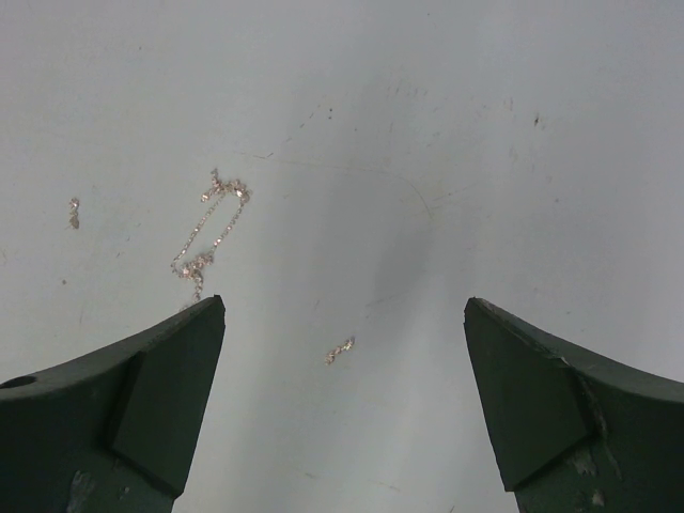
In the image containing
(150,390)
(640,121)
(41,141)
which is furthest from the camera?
(41,141)

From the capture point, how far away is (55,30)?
38.5 cm

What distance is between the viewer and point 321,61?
0.335 m

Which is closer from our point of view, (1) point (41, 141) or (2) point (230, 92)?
(2) point (230, 92)

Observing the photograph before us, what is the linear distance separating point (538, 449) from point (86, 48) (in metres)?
0.464

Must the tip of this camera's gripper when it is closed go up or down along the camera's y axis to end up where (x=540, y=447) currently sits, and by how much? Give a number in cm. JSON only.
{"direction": "down", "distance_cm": 2.5}

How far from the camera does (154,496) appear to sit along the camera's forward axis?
0.097 m

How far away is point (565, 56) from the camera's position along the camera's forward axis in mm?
302

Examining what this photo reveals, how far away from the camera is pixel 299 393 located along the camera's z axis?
31.6cm

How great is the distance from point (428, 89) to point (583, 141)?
118 mm

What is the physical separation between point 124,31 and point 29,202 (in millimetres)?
177

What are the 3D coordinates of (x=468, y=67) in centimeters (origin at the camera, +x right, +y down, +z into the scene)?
(9.2, -14.5, 31.4)

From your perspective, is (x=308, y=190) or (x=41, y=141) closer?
(x=308, y=190)

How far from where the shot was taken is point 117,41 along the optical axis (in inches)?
14.63

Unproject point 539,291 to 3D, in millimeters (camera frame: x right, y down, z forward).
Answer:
(135, 22, 292)

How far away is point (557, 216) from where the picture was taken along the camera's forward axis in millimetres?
294

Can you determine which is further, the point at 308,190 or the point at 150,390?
the point at 308,190

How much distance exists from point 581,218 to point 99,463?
0.308m

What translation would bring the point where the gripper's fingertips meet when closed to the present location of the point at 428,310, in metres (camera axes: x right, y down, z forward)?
(0.060, 0.020, 0.155)

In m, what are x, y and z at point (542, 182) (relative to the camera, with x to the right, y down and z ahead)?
(0.140, -0.055, 0.298)

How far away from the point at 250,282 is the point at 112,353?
23.8 cm

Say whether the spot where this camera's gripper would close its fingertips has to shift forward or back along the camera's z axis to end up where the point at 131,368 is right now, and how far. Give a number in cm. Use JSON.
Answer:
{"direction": "back", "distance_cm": 6.2}

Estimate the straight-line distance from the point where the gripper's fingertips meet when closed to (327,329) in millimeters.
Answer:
171

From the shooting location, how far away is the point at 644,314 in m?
0.279

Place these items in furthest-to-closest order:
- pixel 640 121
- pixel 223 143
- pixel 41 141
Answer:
pixel 41 141
pixel 223 143
pixel 640 121

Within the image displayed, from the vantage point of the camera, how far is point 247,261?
33.2 cm

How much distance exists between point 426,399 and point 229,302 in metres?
0.168
